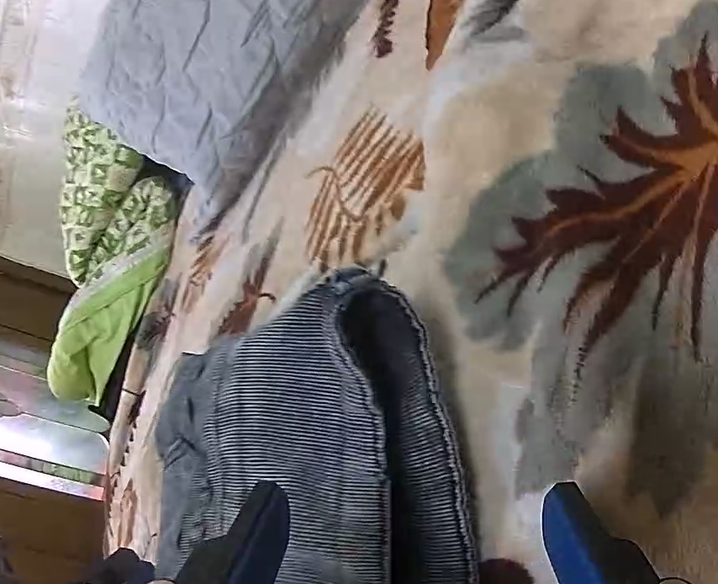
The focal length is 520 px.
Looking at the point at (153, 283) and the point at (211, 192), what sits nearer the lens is the point at (211, 192).
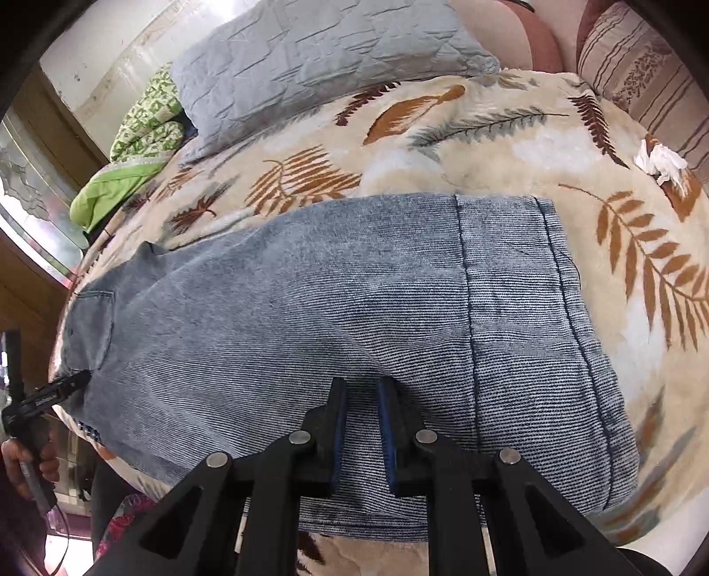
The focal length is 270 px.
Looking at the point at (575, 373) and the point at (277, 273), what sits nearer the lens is the point at (575, 373).
